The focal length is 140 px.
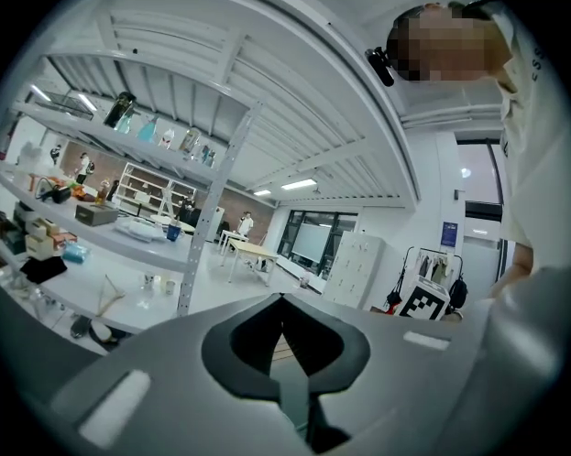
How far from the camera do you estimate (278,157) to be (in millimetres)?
2898

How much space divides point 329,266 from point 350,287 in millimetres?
1386

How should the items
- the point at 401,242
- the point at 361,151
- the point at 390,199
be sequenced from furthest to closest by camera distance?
the point at 390,199 → the point at 401,242 → the point at 361,151

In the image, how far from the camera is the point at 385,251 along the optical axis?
2679mm

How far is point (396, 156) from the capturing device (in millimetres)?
1369

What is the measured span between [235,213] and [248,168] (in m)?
2.345

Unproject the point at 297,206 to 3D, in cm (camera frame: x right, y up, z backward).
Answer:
(46.4, 84.0, -533.3)

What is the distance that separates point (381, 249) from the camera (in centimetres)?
259.2

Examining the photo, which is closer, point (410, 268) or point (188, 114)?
point (188, 114)

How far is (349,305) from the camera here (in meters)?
2.556

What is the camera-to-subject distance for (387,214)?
2866mm

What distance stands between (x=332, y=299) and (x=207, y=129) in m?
3.579

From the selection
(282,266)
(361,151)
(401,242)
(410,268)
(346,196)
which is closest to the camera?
(361,151)

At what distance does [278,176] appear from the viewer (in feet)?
11.845

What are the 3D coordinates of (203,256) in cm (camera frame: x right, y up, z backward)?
(-222.9, -79.5, -342.9)

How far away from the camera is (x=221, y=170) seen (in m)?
0.536

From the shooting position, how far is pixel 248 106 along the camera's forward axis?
1.796 ft

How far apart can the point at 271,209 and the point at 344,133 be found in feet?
15.116

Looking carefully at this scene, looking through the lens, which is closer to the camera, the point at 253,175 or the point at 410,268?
the point at 410,268

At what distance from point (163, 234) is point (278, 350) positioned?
139.6cm

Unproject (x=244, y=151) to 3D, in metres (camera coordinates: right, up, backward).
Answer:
(-0.984, 1.843, -3.005)

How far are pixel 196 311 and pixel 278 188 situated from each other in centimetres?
426.9

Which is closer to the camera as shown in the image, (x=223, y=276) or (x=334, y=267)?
(x=223, y=276)
